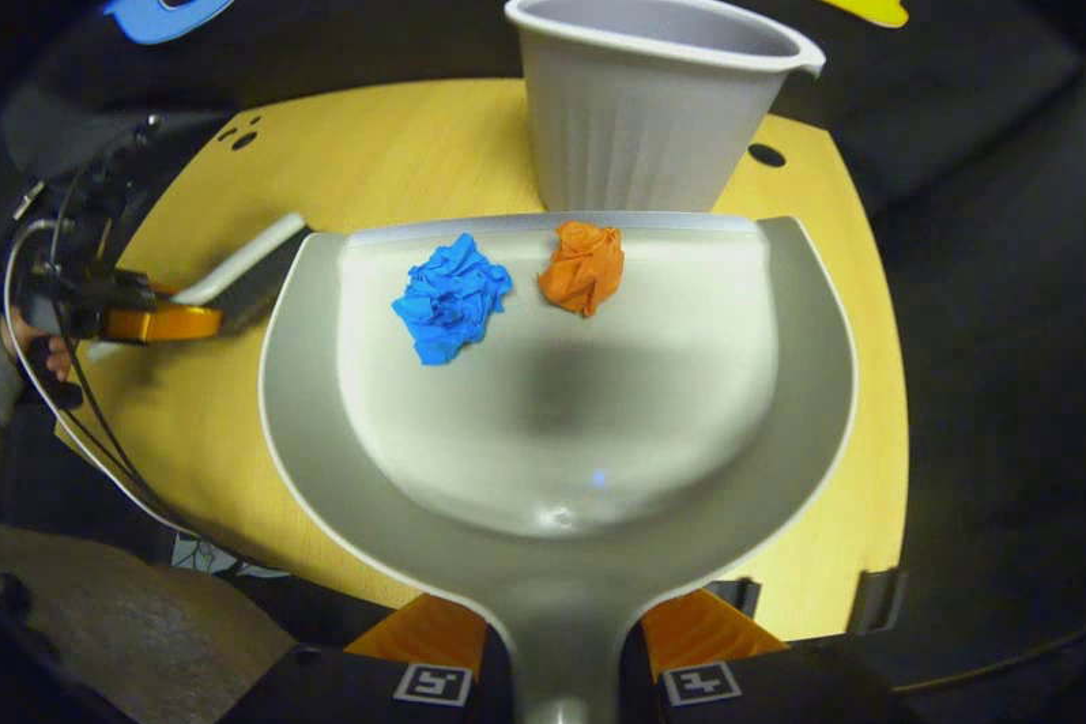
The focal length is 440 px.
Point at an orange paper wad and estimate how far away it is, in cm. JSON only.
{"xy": [584, 267], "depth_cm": 16.4}
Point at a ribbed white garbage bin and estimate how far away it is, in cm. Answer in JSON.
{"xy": [649, 101], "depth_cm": 19.5}
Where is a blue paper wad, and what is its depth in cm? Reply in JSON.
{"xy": [449, 298], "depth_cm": 16.8}
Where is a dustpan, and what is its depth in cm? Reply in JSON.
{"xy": [561, 468], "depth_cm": 15.5}
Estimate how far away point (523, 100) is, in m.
0.478
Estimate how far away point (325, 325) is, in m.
0.165
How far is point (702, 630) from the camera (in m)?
0.087
